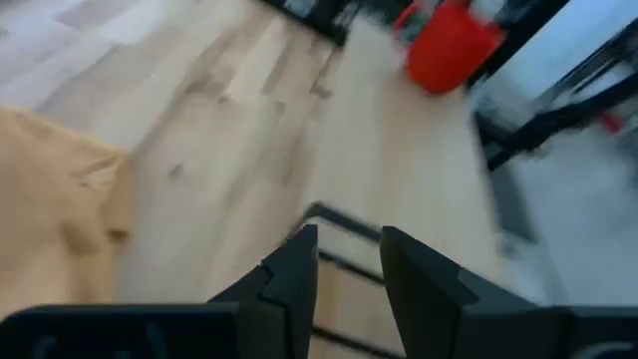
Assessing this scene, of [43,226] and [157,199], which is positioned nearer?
[43,226]

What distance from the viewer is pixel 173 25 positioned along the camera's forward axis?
57.1 cm

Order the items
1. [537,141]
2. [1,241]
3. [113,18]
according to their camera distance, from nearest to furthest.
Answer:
[1,241] → [113,18] → [537,141]

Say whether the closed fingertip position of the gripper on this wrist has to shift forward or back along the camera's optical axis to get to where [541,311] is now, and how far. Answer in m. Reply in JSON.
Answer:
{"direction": "back", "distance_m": 0.070}

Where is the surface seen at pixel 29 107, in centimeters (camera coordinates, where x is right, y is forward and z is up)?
(-31.6, 34.6, 8.2)

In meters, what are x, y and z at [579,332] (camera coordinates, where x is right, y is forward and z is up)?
(0.028, 0.035, -0.016)

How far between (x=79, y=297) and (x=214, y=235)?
141mm

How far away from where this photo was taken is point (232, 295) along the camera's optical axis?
6.0cm

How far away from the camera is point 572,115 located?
771 mm

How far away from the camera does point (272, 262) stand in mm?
76

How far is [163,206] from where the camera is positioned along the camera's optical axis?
1.156ft

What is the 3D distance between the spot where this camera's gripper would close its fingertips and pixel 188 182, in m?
0.327

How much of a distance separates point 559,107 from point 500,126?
0.141 m

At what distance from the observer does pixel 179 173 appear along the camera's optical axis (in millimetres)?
390

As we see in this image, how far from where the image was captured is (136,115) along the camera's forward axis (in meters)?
0.411

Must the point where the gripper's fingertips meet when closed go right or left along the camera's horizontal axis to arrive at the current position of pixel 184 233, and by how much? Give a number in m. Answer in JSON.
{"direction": "left", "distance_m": 0.157}

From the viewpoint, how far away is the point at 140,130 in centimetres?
39.9

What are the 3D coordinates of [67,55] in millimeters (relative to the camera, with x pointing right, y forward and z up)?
(-330, 414, 166)

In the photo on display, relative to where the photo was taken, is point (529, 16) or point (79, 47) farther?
point (529, 16)

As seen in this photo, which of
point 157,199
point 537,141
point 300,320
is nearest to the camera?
point 300,320

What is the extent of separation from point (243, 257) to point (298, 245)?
29.4 cm

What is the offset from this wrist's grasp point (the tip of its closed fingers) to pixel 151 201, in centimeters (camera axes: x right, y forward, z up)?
(-19.5, 23.8, -0.1)

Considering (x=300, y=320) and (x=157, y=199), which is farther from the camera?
(x=157, y=199)

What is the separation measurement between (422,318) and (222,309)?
0.175 ft

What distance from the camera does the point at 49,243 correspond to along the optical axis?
23.4cm

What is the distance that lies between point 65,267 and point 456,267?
0.916 feet
